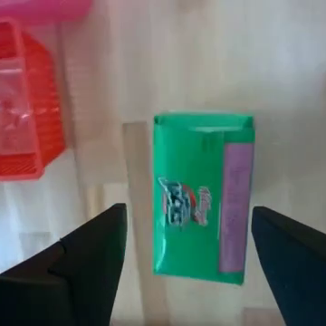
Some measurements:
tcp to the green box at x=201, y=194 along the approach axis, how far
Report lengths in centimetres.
1.1 centimeters.

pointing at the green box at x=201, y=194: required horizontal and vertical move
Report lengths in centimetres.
Right by 0.5 centimeters; up by 0.4 centimeters.

